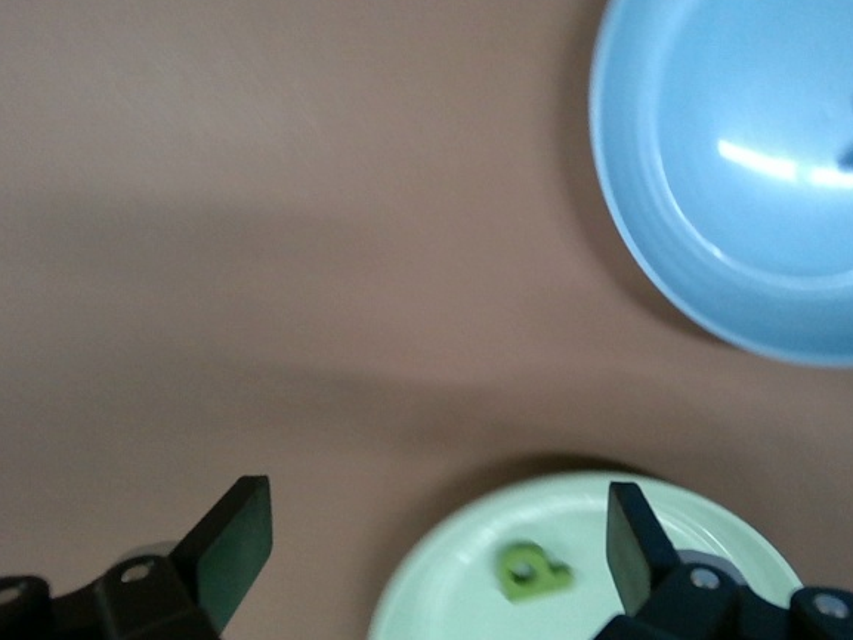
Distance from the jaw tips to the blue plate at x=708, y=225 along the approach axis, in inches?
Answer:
Something like 3.2 in.
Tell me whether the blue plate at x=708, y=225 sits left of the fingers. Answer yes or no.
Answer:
no
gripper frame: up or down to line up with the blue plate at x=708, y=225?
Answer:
Go up.
